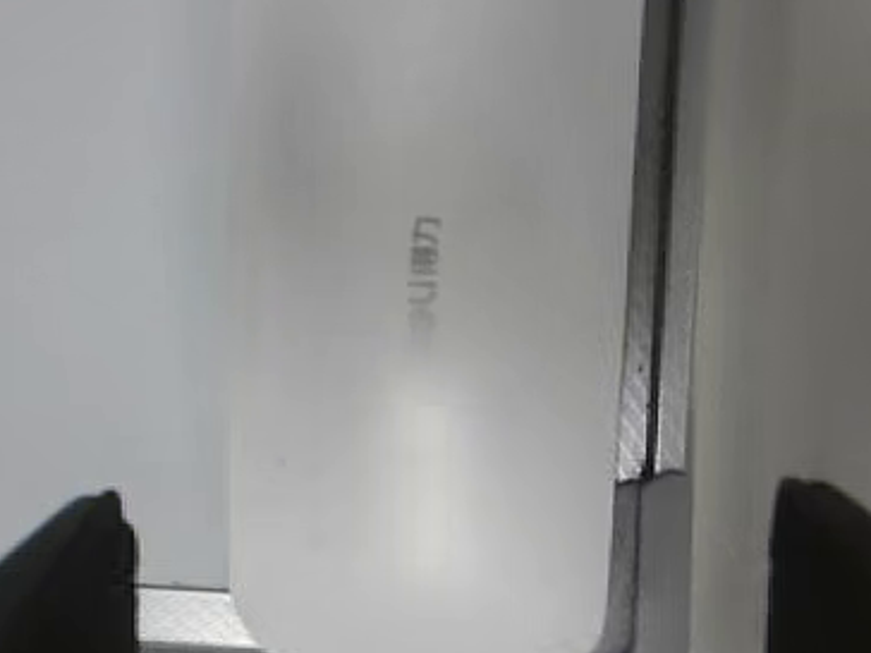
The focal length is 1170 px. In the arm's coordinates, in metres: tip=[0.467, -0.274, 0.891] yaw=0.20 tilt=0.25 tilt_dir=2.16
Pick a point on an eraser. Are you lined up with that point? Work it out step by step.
Eraser: pixel (431, 259)
Going straight down, the gripper lands at: (479, 390)
Error right in the picture ≈ -0.009 m
Error up in the picture ≈ 0.021 m
Picture right, in the arm's axes = (cos(yaw), sin(yaw)) = (cos(0.20), sin(0.20)) = (0.980, 0.199)
Picture up, in the arm's axes = (-sin(yaw), cos(yaw)) = (-0.199, 0.980)
Move = error right × picture right + error up × picture up = -0.009 × (0.980, 0.199) + 0.021 × (-0.199, 0.980) = (-0.013, 0.019) m
Goal = tip + move = (0.467, -0.274) + (-0.013, 0.019) = (0.454, -0.255) m
Length of the move = √((-0.013)² + 0.019²) = 0.023 m
Lined up (within 0.02 m)? 0.023 ≥ 0.02, so no
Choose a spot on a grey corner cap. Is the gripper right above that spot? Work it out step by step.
Grey corner cap: pixel (632, 618)
Going straight down, the gripper lands at: (479, 390)
Error right in the picture ≈ 0.027 m
Error up in the picture ≈ -0.044 m
Picture right, in the arm's axes = (cos(yaw), sin(yaw)) = (cos(0.20), sin(0.20)) = (0.980, 0.199)
Picture up, in the arm's axes = (-sin(yaw), cos(yaw)) = (-0.199, 0.980)
Move = error right × picture right + error up × picture up = 0.027 × (0.980, 0.199) + (-0.044) × (-0.199, 0.980) = (0.035, -0.038) m
Goal = tip + move = (0.467, -0.274) + (0.035, -0.038) = (0.502, -0.312) m
Length of the move = √(0.035² + (-0.038)²) = 0.052 m
Lined up (within 0.02 m)? 0.052 ≥ 0.02, so no
